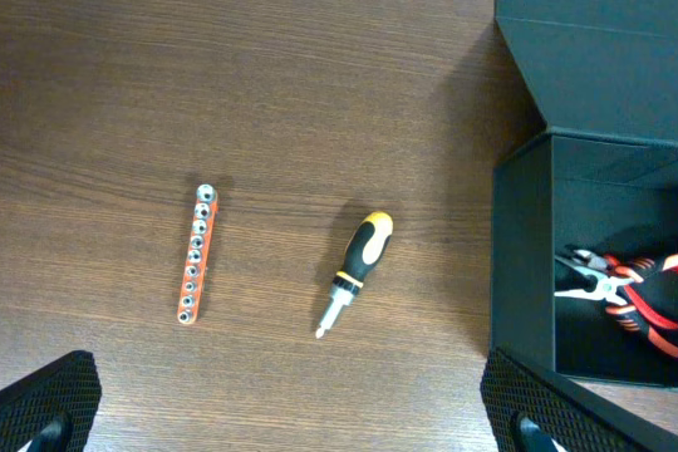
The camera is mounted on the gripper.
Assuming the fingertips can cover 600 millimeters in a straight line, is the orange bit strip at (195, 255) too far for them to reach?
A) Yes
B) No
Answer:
B) No
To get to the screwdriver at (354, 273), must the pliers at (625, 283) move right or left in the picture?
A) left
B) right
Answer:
A) left
